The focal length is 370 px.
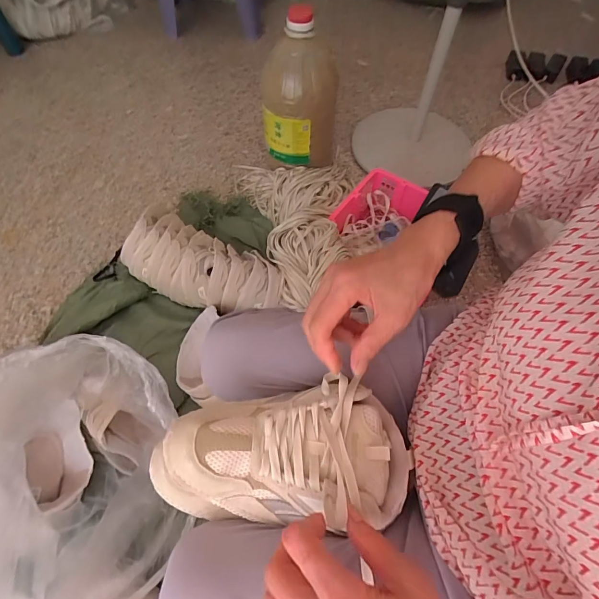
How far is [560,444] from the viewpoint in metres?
0.232

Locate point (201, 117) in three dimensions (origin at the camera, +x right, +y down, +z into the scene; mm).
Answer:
(-338, -628, 1262)

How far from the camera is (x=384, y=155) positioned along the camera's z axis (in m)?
1.280

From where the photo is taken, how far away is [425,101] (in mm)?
1266

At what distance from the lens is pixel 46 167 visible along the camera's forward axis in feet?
3.520

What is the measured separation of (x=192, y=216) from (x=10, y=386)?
62.2 centimetres

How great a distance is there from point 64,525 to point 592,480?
0.671m

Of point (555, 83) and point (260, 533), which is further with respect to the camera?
point (555, 83)

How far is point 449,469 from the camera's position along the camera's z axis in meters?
0.323

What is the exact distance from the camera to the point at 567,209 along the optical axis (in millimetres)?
363

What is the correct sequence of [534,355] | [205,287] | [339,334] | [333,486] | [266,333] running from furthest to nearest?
[205,287] > [266,333] > [339,334] > [333,486] > [534,355]

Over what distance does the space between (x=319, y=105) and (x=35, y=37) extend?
1.069m

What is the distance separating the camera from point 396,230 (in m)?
1.069

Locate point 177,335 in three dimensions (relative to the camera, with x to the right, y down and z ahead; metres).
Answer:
(-0.288, 0.084, 0.874)

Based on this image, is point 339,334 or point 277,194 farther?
point 277,194

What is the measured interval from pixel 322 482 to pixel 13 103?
4.902 ft

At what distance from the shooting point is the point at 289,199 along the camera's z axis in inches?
41.44

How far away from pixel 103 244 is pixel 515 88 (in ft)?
6.117

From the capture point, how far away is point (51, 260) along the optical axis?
37.52 inches

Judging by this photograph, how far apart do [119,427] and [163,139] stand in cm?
91.1

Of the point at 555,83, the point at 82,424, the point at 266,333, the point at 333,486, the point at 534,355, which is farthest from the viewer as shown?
the point at 555,83

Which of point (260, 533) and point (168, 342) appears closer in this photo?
point (260, 533)

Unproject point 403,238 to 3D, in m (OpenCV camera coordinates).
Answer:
(0.096, -0.057, 0.344)
